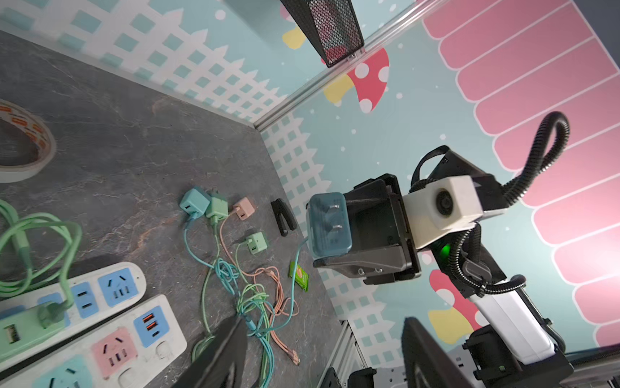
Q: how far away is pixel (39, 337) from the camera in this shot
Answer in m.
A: It's about 0.197 m away.
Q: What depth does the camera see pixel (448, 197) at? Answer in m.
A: Depth: 0.176 m.
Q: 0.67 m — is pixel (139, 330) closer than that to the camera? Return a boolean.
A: True
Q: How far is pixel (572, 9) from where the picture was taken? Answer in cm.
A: That's 59.7 cm.
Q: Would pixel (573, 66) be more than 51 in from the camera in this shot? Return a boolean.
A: False
